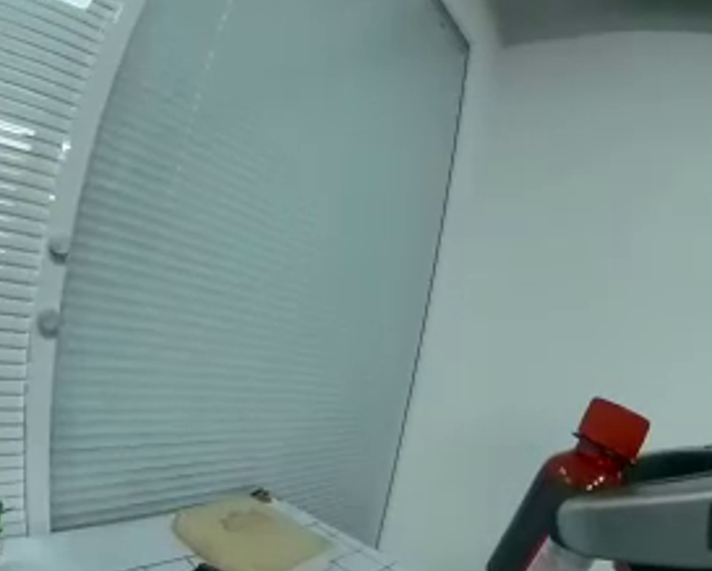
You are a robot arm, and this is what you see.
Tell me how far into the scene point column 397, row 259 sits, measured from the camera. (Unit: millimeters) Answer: 1186 mm
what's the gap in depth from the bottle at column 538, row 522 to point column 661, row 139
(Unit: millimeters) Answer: 969 mm
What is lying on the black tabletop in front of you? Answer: The tabletop is white; a flat tan item lies on it.
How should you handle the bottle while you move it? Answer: Keep a firm but gentle grip and move smoothly.
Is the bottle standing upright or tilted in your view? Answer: The bottle is tilted in your view.
